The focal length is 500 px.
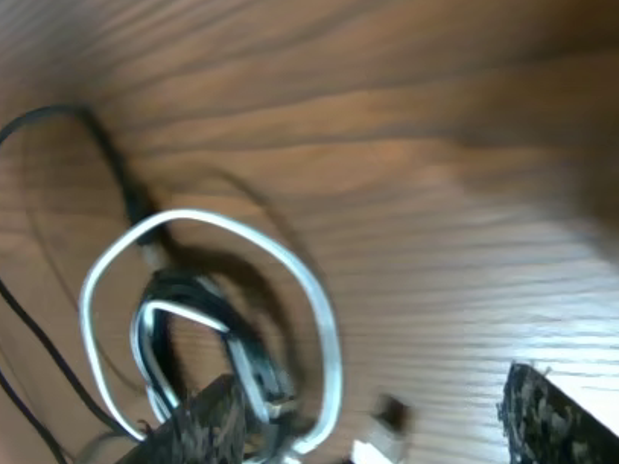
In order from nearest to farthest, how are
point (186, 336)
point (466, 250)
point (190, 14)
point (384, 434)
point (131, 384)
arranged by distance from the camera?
point (466, 250), point (384, 434), point (190, 14), point (186, 336), point (131, 384)

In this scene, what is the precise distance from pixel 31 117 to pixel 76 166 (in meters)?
0.05

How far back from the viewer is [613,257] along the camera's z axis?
0.369 feet

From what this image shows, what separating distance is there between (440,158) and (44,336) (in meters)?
0.31

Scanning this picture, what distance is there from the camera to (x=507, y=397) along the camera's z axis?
87 millimetres

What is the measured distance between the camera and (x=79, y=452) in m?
0.35

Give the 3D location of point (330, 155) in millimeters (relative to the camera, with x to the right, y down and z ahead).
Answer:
(7, -25, 161)

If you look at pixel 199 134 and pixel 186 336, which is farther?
pixel 186 336

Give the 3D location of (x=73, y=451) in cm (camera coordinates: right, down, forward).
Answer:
(-16.2, 15.3, 35.7)

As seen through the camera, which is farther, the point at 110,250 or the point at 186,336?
the point at 110,250

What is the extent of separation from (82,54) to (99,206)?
0.237ft

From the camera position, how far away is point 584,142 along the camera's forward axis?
4.41 inches

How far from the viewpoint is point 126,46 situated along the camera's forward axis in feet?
0.72

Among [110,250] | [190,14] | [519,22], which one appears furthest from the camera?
[110,250]

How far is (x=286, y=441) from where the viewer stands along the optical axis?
20.0 centimetres

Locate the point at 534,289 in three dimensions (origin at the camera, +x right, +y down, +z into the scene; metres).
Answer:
(0.061, 0.016, 0.127)

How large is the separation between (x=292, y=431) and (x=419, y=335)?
0.261ft

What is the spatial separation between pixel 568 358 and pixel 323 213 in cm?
8.7

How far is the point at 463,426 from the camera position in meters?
0.15

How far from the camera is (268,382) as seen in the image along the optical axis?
19.7 centimetres

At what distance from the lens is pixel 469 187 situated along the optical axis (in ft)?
0.44

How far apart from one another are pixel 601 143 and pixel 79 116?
0.766 ft

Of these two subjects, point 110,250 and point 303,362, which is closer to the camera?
point 303,362
